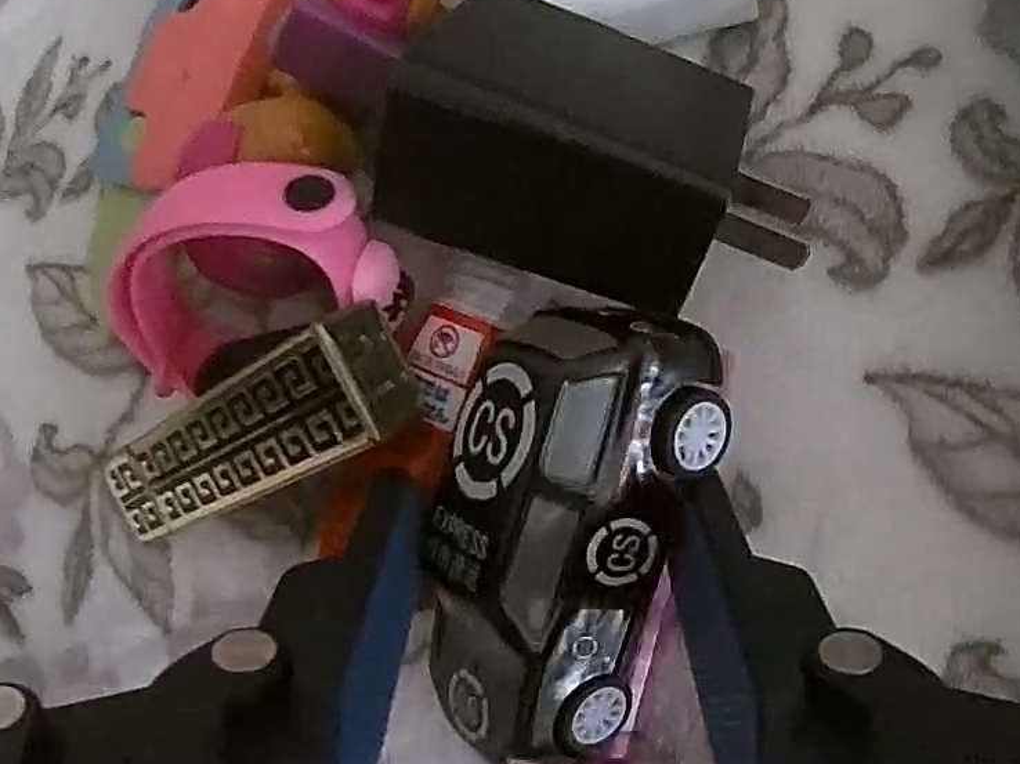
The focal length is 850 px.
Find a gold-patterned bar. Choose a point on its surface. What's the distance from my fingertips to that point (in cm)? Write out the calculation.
Where the fingertips would meet: pixel (542, 500), depth ≈ 12.9 cm
Gold-patterned bar: pixel (259, 449), depth ≈ 13.4 cm
Forward = object depth − fingertip depth = 13.4 − 12.9 = 0.5 cm
Right of the fingertips ≈ -4.7 cm
Down from the fingertips ≈ -0.6 cm
Distance = √(forward² + right² + down²) = √(0.5² + (-4.7)² + (-0.6)²) = 4.8 cm
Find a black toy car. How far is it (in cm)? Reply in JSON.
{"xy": [570, 532], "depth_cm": 10.8}
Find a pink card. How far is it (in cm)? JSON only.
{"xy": [604, 760], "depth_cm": 11.5}
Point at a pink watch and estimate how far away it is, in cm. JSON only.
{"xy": [238, 270], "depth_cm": 15.3}
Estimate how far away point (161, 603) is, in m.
0.16
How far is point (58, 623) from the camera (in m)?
0.17
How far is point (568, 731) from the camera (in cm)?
11.0
